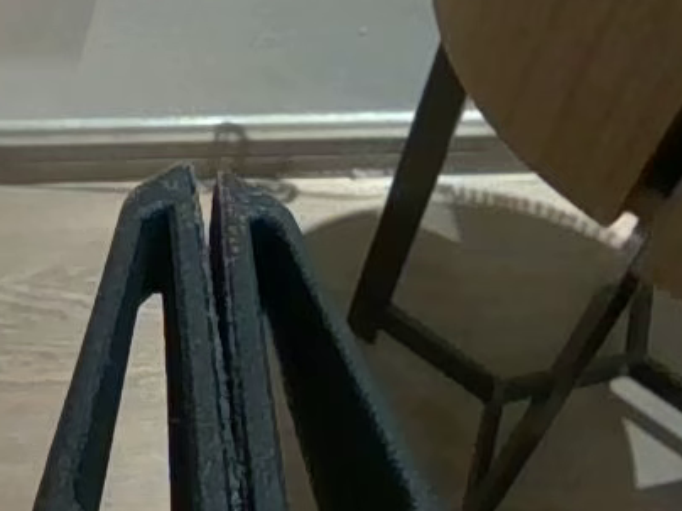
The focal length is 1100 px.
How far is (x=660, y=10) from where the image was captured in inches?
18.35

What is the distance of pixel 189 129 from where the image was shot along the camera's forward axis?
1.06 meters

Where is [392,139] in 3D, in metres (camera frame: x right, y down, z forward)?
(0.045, -0.114, 1.106)

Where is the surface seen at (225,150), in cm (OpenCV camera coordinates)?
(-11.6, -10.2, 107.6)

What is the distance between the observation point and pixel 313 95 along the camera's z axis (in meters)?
1.05

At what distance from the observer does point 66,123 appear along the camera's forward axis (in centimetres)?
102.4

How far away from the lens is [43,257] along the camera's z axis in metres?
1.02

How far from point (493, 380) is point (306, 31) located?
1.116 feet

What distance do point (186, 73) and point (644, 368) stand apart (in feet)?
1.56

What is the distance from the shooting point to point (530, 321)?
1.06 metres

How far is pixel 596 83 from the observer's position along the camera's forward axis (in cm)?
50.7

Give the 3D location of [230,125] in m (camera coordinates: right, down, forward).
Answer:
(-0.109, -0.126, 1.065)

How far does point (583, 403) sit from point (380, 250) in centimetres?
28.6

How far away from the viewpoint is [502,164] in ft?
3.87

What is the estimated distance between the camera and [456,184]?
1163 mm

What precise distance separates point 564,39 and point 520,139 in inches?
2.50

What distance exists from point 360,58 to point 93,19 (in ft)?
0.82
